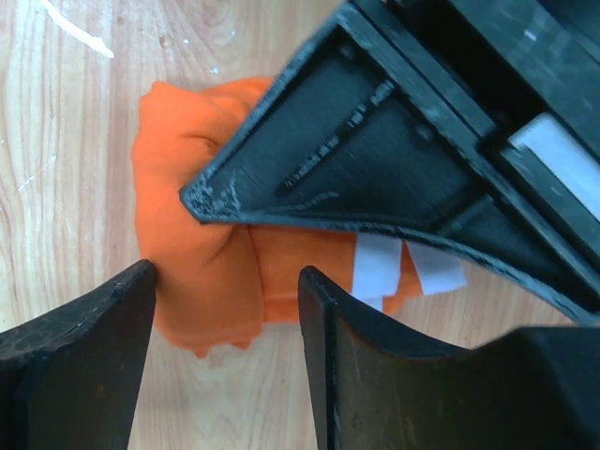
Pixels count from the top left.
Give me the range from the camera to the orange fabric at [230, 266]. 15.0 centimeters.
